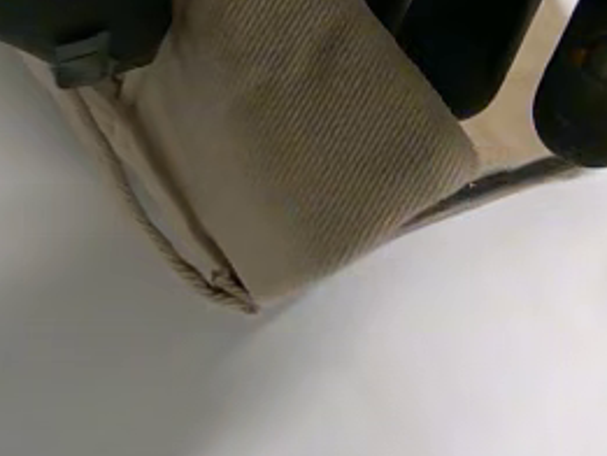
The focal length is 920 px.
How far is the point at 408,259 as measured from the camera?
323 mm

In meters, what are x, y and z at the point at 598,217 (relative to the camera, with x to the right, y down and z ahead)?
(0.130, -0.005, 0.402)

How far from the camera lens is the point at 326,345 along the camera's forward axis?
0.940 feet

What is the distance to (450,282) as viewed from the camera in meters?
0.331

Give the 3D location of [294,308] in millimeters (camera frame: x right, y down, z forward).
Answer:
(-3, 24, 286)

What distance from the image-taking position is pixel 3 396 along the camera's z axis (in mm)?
225

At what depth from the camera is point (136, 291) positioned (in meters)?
0.256

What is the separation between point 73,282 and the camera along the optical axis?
24.7 centimetres

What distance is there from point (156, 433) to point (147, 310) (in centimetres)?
3.3

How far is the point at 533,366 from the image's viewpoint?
1.104ft

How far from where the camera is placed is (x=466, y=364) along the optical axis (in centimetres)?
31.7

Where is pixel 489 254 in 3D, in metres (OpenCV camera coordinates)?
(0.070, 0.010, 0.349)

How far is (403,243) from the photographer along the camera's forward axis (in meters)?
0.325
